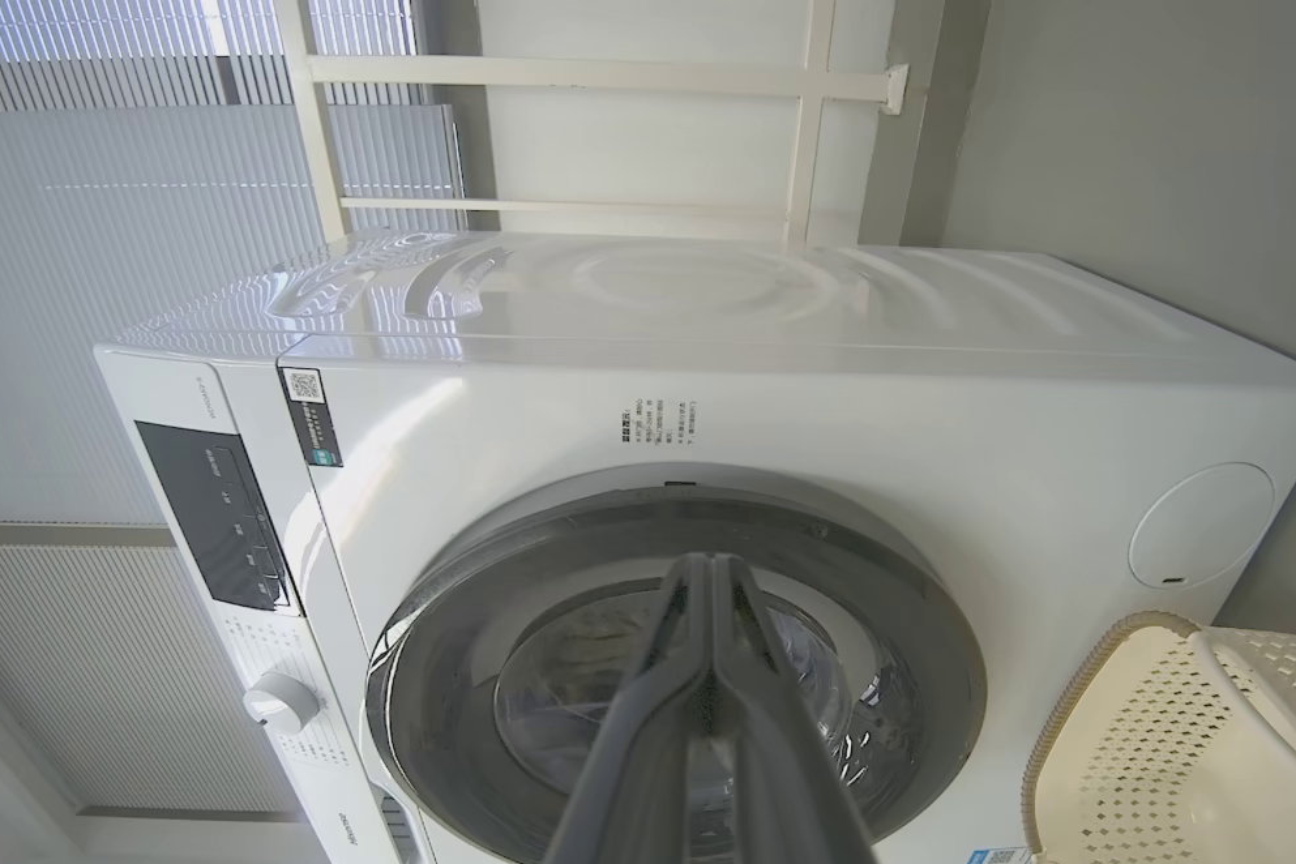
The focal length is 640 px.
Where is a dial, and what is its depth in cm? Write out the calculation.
Position in the image: (279, 702)
Endpoints: (258, 678), (303, 726)
Apparent size = sqrt((303 - 258)^2 + (726 - 678)^2) = 66 px
Physical size: about 5.2 cm
Depth = focal length * physical size / apparent size = 640 * 5.2 / 66 = 50.4 cm
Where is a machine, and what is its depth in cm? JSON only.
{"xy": [901, 418], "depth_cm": 38.3}
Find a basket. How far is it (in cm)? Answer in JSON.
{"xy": [1226, 785], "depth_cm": 50.0}
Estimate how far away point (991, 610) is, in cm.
46.3
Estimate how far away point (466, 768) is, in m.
0.497
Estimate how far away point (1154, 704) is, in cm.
48.1
